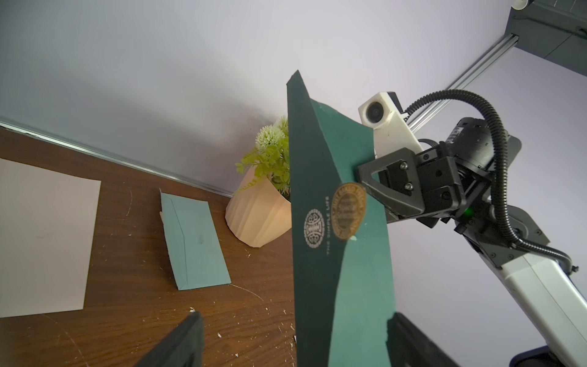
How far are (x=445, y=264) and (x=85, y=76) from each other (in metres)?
0.96

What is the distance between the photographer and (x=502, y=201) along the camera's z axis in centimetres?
18.8

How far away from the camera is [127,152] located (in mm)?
436

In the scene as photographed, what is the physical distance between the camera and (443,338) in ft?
2.05

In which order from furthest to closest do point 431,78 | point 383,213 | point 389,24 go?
1. point 431,78
2. point 389,24
3. point 383,213

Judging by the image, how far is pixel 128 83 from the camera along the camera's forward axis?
1.188ft

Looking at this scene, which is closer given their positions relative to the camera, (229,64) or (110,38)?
(110,38)

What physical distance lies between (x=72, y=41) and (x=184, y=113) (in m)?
0.17

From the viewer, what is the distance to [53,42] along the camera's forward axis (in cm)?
29.5

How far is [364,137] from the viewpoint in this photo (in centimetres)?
18.1

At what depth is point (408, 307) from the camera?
2.260ft

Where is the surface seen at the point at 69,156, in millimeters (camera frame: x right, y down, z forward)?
(-392, -72, 359)

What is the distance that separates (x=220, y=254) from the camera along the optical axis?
0.46 meters

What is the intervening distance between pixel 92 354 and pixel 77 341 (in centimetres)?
2.2

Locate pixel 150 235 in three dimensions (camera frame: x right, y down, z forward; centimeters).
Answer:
(-26.0, 6.1, 37.4)

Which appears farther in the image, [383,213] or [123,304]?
[123,304]

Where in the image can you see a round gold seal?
(348, 211)

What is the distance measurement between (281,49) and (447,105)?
63.9 cm
